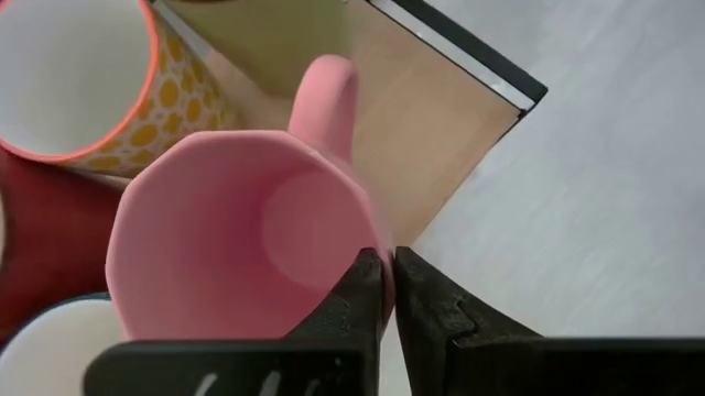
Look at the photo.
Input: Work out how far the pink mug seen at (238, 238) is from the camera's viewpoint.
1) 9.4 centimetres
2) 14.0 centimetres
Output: 2) 14.0 centimetres
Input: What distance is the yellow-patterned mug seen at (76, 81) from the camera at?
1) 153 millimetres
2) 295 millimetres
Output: 1) 153 millimetres
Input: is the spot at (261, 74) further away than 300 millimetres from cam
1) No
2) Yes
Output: 1) No
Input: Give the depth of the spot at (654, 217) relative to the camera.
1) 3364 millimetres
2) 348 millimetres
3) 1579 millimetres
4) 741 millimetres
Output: 2) 348 millimetres
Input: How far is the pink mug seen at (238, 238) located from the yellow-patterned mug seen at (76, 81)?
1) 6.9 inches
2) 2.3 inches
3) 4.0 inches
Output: 3) 4.0 inches
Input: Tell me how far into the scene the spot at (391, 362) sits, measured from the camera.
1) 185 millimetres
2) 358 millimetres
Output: 2) 358 millimetres
